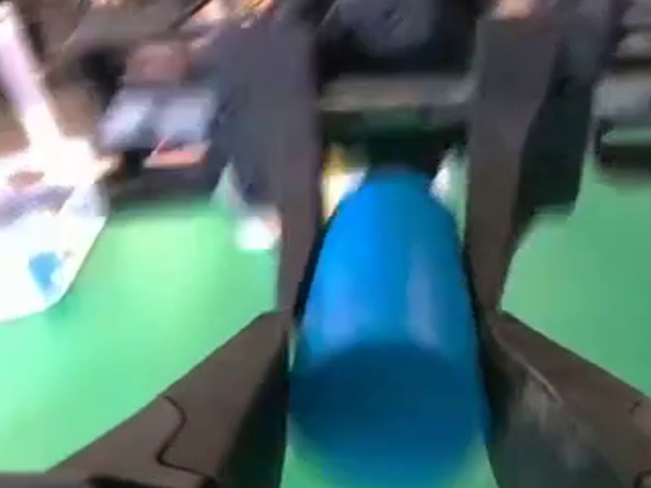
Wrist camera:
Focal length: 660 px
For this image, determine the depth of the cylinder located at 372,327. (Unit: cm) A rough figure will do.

9

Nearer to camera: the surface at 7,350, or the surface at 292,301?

surface at 292,301

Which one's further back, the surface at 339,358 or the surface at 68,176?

surface at 68,176

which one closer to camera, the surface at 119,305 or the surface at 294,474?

surface at 294,474

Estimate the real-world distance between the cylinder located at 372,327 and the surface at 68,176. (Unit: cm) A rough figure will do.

65

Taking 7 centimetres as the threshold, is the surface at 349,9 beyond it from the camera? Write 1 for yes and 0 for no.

1

